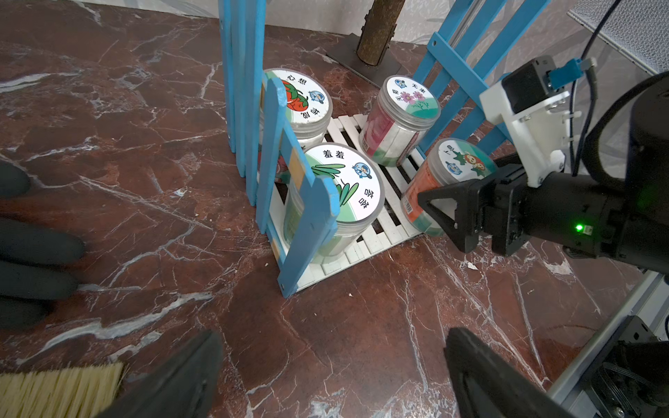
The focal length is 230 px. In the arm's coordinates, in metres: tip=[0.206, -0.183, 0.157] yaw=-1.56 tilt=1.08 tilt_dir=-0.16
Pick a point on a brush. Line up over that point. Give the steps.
Brush: at (61, 390)
Going straight down, the gripper lands at: (282, 359)
Offset right in the picture ≈ -0.149 m
Offset up in the picture ≈ -0.019 m
Picture right, in the arm's axes = (cos(yaw), sin(yaw)) = (cos(-1.56), sin(-1.56)) = (0.011, -1.000)
Picture up, in the arm's axes = (-sin(yaw), cos(yaw)) = (1.000, 0.011)
Move = offset right × picture right + offset up × picture up = -0.149 × (0.011, -1.000) + (-0.019) × (1.000, 0.011) = (-0.021, 0.149) m
Target = tip + move = (0.206, -0.183) + (-0.021, 0.149) = (0.185, -0.034) m
Length of the move = √((-0.021)² + 0.149²) = 0.150 m
Lined up already (within 0.02 m)? 0.150 ≥ 0.02, so no
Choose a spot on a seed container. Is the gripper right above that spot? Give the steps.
Seed container: at (467, 162)
Going straight down, the gripper lands at: (282, 359)
Offset right in the picture ≈ 0.172 m
Offset up in the picture ≈ 0.175 m
Picture right, in the arm's axes = (cos(yaw), sin(yaw)) = (cos(-1.56), sin(-1.56)) = (0.011, -1.000)
Picture up, in the arm's axes = (-sin(yaw), cos(yaw)) = (1.000, 0.011)
Move = offset right × picture right + offset up × picture up = 0.172 × (0.011, -1.000) + 0.175 × (1.000, 0.011) = (0.177, -0.170) m
Target = tip + move = (0.206, -0.183) + (0.177, -0.170) = (0.383, -0.353) m
Length of the move = √(0.177² + (-0.170)²) = 0.245 m
Lined up (within 0.02 m)? 0.245 ≥ 0.02, so no
